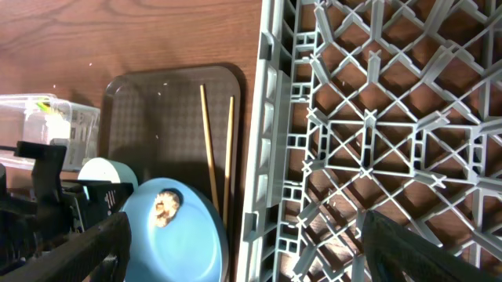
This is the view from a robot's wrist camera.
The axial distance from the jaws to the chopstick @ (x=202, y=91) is 32.1 cm.
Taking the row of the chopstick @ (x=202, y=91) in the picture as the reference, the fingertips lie below it.
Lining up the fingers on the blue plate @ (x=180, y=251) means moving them 10.4 cm left and 24.3 cm down.
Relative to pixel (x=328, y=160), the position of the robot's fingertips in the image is lower.
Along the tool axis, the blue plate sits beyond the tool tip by 20.8 cm.
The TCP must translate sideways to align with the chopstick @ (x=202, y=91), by 7.3 cm left.
